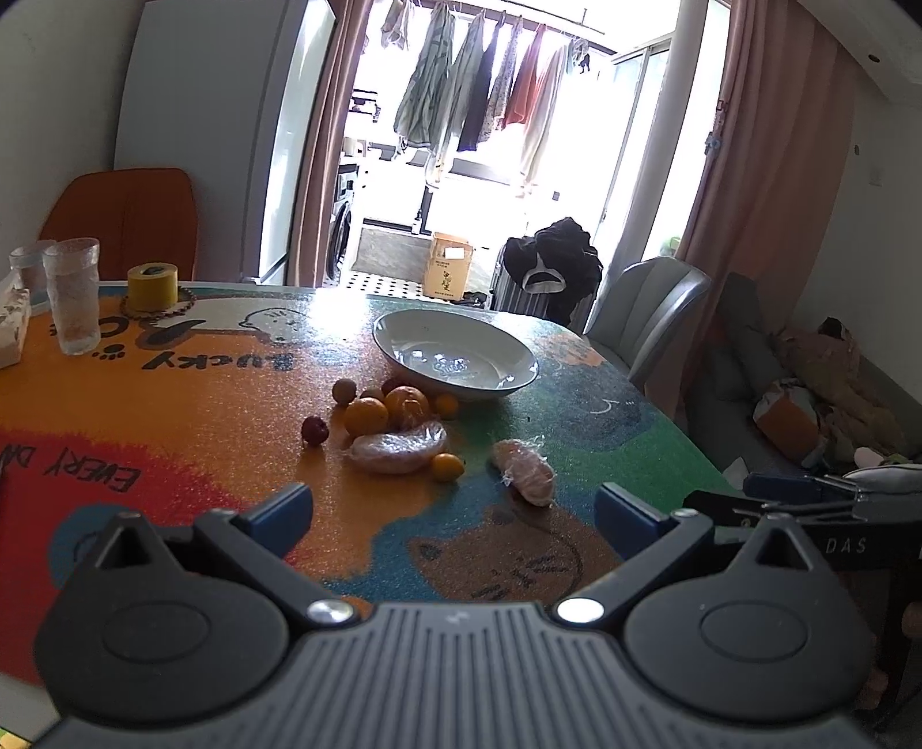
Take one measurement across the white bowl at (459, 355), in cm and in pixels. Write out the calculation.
Actual size ≈ 19.9 cm
Edges: (373, 327), (533, 380)
Apparent size = sqrt((533 - 373)^2 + (380 - 327)^2) = 169 px
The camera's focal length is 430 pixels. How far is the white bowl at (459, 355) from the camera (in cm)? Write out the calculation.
Depth = focal length * actual size / apparent size = 430 * 19.9 / 169 = 50.6 cm
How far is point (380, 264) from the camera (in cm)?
310.5
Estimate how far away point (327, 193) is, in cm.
140.0
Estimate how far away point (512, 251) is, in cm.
172.8
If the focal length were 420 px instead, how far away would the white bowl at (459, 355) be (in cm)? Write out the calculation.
Depth = focal length * actual size / apparent size = 420 * 19.9 / 169 = 49.5 cm
